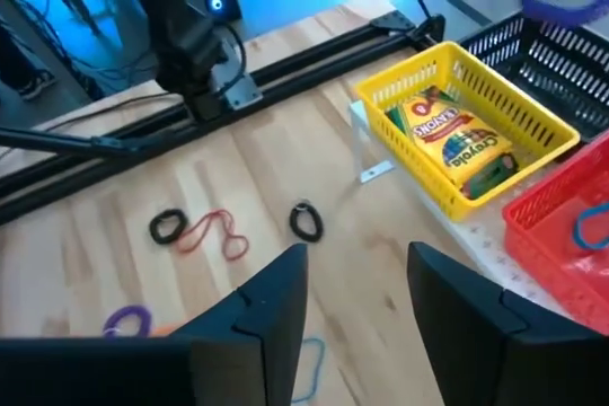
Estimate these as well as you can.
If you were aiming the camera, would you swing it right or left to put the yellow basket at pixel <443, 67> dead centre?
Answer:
right
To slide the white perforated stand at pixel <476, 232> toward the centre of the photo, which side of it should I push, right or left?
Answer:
right
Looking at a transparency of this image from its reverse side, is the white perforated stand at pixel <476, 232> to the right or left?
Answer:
left
